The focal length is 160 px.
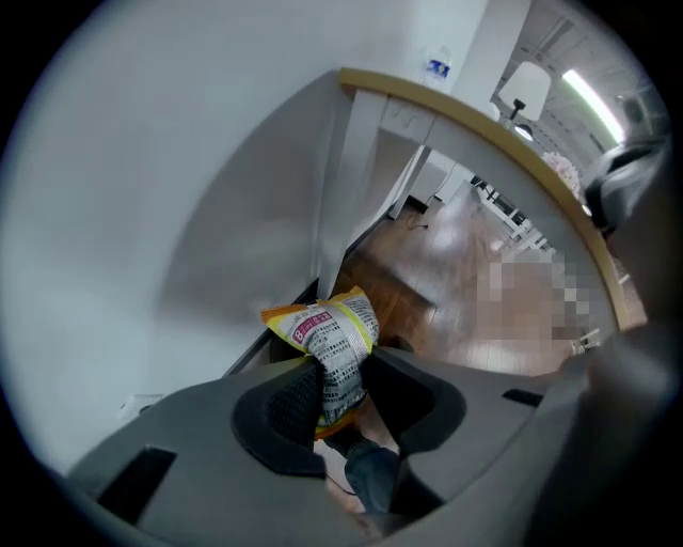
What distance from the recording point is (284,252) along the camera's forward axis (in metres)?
0.351

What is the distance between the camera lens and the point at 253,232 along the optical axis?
23.5 cm

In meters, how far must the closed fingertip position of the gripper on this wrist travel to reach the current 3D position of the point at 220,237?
0.215

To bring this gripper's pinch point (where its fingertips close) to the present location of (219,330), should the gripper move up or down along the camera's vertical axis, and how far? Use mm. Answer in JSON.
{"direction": "down", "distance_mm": 78}

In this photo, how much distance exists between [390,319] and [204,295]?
74.4 cm

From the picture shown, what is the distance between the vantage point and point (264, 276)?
13.10 inches

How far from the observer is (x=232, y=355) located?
0.386 meters

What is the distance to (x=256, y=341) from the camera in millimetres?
492

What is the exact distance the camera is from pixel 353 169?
0.851ft

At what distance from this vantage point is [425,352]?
2.293 ft

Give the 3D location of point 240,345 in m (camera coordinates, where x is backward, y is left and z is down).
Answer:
(-0.405, 0.311, 0.227)

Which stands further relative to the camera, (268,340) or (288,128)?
(268,340)

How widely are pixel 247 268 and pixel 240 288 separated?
0.048 metres

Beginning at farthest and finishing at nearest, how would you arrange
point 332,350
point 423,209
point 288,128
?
point 423,209
point 288,128
point 332,350

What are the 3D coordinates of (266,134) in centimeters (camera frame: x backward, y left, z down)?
(-14.7, 9.4, -16.3)

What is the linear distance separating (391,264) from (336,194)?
74.0 cm

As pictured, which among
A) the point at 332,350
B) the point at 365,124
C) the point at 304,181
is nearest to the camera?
the point at 332,350

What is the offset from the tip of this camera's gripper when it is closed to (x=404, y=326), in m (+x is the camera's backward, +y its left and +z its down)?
(-0.649, -0.298, 0.233)

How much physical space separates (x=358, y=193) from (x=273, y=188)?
0.511 ft

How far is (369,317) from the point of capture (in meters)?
0.103

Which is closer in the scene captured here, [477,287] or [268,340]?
[268,340]

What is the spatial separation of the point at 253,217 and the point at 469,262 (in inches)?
63.82

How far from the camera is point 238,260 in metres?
0.239

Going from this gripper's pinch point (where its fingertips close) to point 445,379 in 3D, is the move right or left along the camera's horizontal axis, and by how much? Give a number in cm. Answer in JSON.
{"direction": "right", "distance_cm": 3.4}

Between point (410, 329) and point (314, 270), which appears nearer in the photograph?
point (314, 270)

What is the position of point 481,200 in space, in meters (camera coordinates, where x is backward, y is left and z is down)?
(-2.888, -3.197, -1.623)

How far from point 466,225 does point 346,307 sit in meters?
2.285
